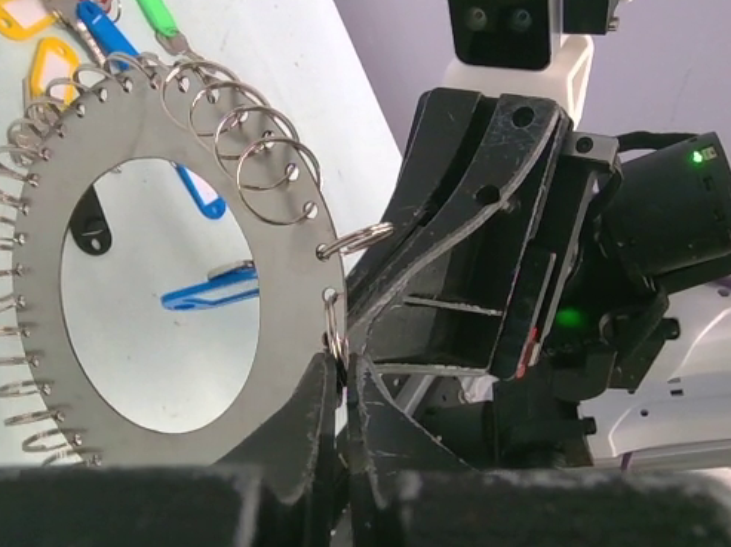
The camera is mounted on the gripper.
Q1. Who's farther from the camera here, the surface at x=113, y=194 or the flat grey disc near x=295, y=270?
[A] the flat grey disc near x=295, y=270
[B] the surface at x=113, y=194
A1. B

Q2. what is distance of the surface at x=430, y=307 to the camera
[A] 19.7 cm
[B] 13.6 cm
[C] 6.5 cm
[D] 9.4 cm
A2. A

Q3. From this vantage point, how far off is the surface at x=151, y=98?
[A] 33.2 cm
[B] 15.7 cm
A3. B

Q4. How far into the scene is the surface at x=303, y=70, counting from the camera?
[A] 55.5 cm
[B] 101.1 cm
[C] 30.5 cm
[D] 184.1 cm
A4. A

